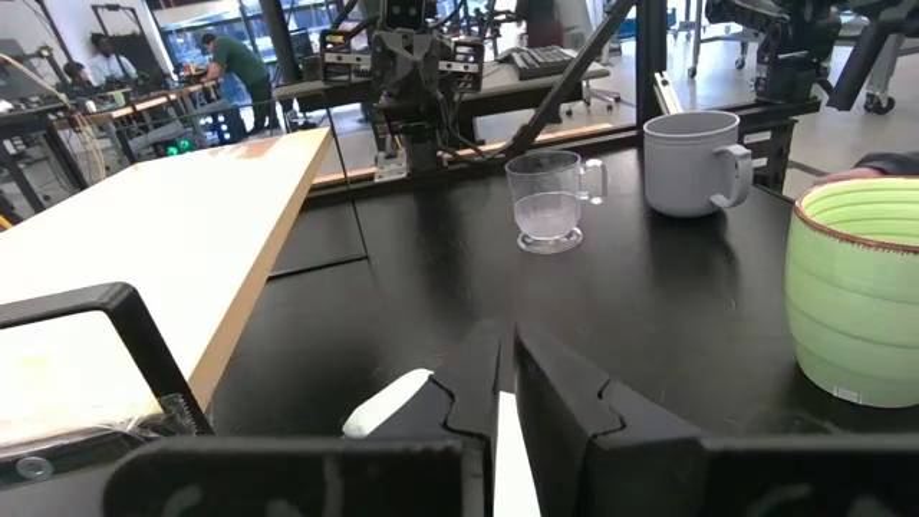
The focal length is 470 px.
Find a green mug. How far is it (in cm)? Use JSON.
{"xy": [859, 309], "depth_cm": 21.6}
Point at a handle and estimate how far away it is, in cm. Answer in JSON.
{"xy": [735, 150], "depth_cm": 40.8}
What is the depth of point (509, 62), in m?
1.368
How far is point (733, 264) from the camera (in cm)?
39.3
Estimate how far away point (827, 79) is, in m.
0.733
